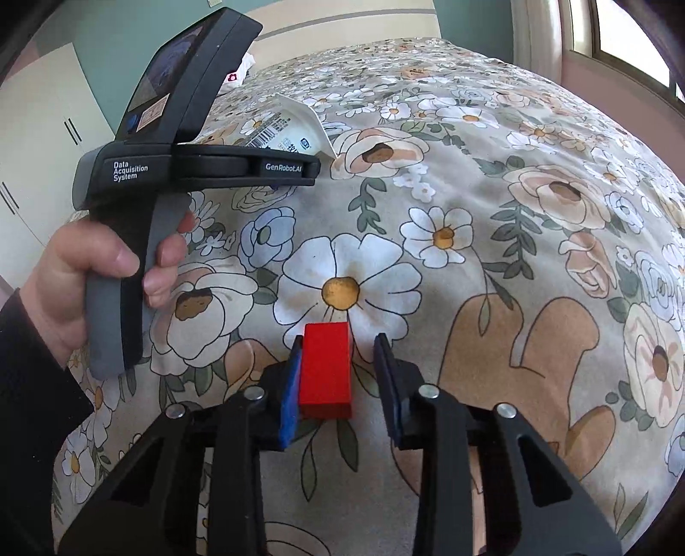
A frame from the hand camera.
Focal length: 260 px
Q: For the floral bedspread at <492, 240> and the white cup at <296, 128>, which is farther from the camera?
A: the white cup
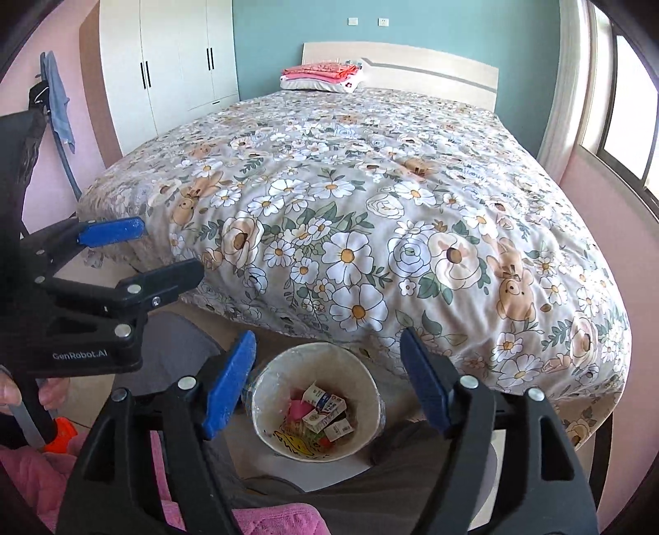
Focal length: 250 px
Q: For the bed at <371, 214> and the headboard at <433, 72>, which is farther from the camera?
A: the headboard
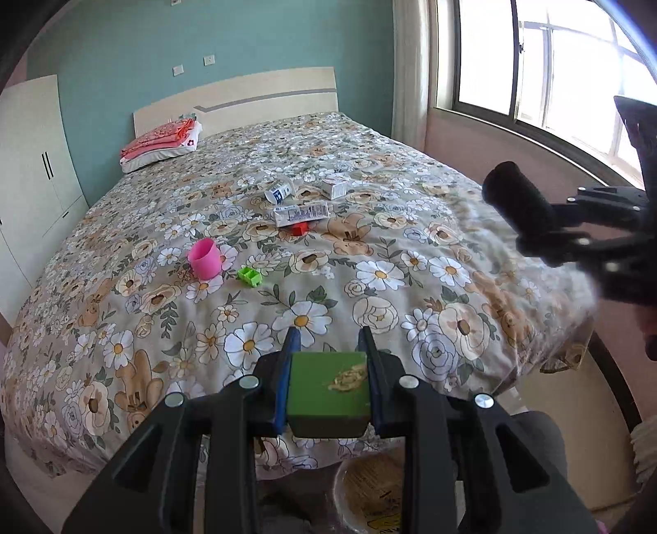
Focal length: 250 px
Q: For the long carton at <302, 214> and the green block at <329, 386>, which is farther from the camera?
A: the long carton
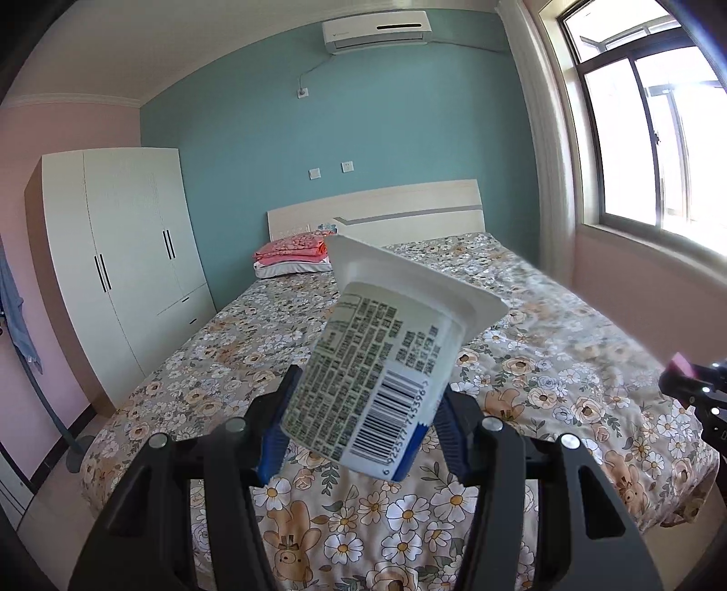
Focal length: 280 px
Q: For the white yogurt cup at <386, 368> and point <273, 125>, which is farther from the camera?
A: point <273, 125>
